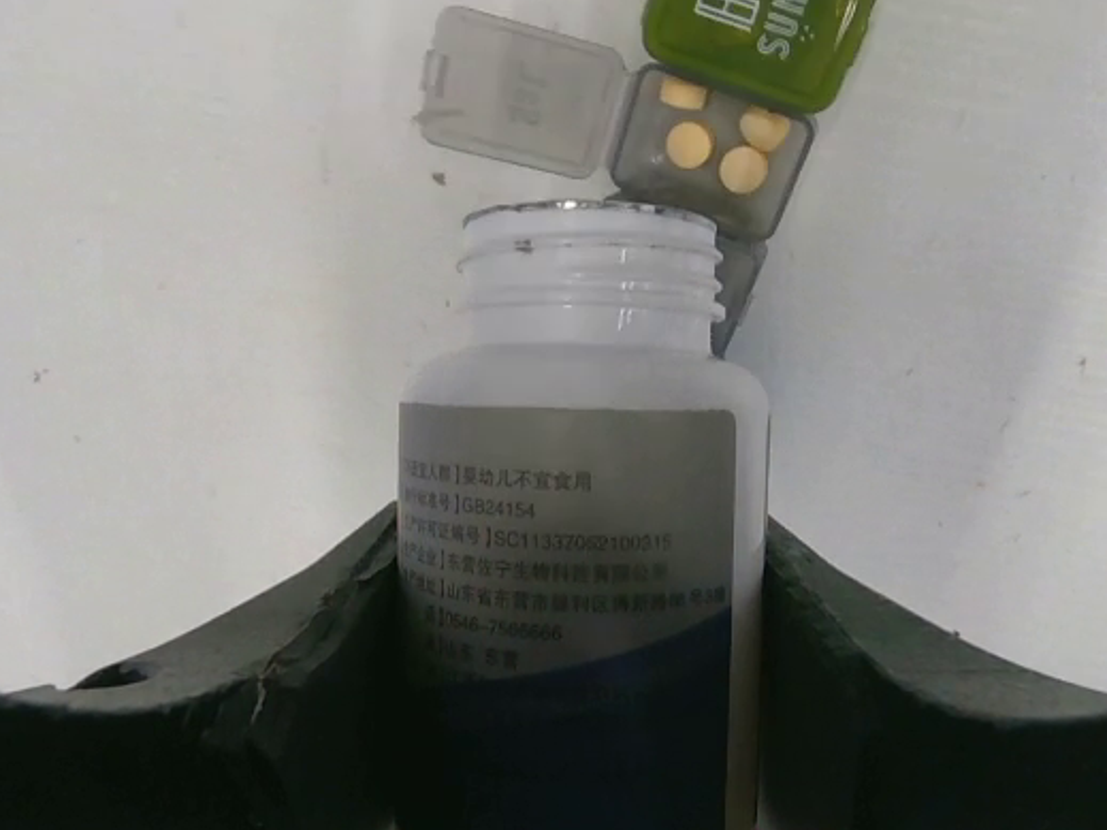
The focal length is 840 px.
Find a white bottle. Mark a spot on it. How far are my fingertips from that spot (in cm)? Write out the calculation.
Where the fingertips would meet: pixel (581, 519), depth ≈ 14.9 cm
White bottle: pixel (583, 451), depth ≈ 9.4 cm
Forward = object depth − fingertip depth = 9.4 − 14.9 = -5.5 cm
Right of the fingertips ≈ 0.0 cm
Down from the fingertips ≈ -1.4 cm
Straight-line distance = √(forward² + right² + down²) = √((-5.5)² + 0.0² + (-1.4)²) = 5.7 cm
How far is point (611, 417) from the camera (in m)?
0.094
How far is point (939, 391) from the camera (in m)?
0.200
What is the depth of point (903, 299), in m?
0.193
